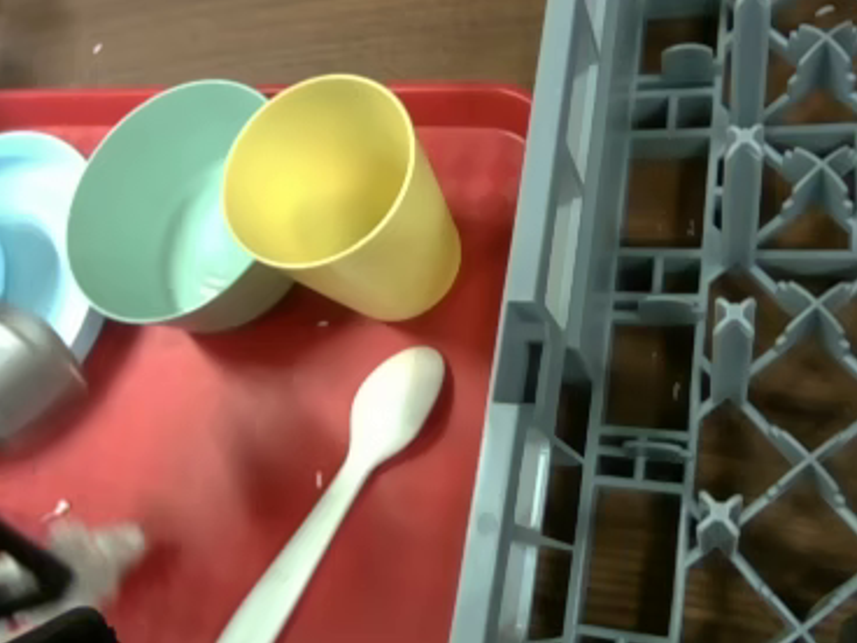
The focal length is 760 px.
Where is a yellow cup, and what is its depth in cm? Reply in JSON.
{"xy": [331, 199], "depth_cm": 31.0}
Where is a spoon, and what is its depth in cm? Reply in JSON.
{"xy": [399, 387], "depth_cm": 31.3}
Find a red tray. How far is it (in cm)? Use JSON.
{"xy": [203, 439], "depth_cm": 34.8}
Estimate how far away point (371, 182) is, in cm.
31.0
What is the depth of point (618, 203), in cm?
29.3
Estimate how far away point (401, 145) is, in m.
0.283
